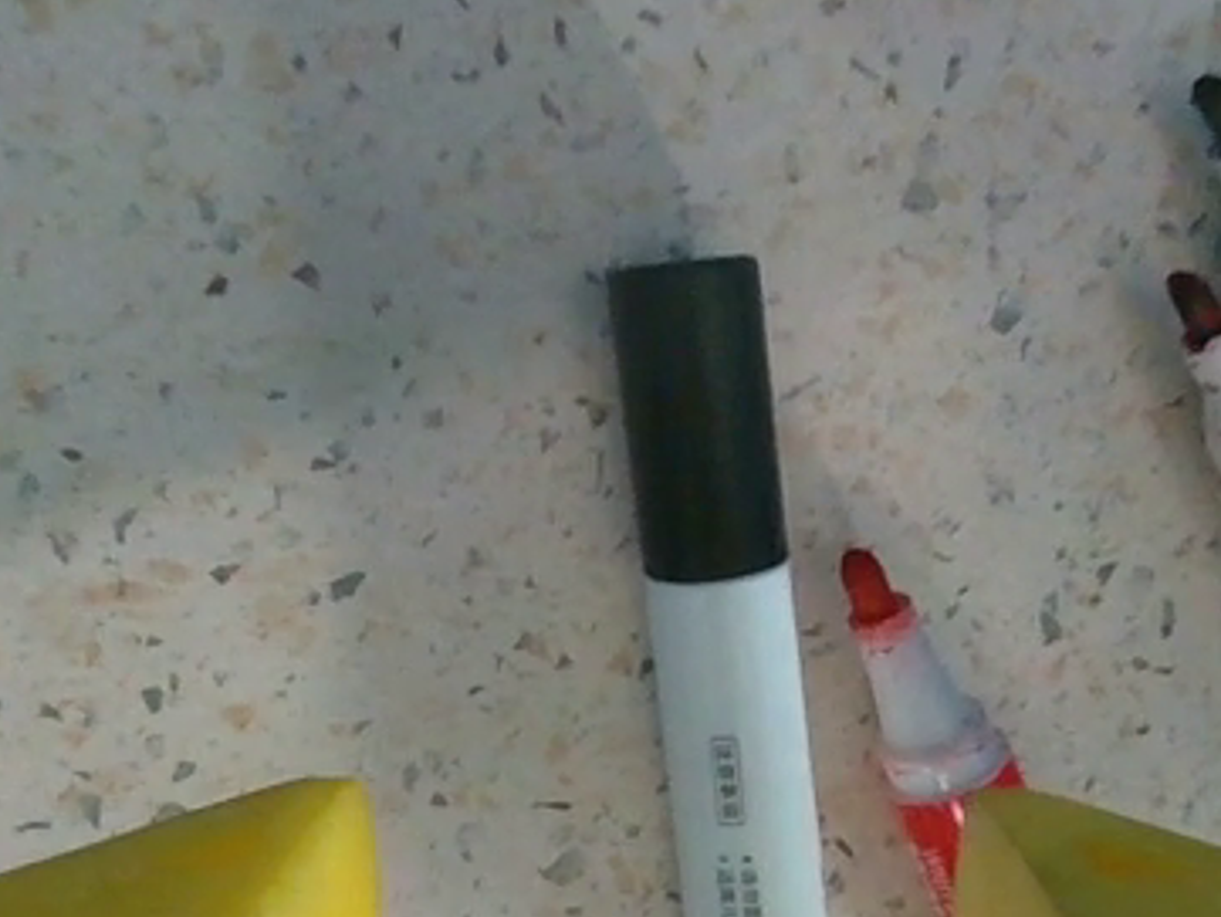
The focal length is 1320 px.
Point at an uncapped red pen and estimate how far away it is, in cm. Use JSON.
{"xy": [918, 698], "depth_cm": 14.8}
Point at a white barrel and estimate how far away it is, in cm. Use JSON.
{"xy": [749, 884], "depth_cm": 13.1}
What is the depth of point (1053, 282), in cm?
15.1
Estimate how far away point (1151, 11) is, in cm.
15.1
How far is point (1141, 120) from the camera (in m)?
0.15
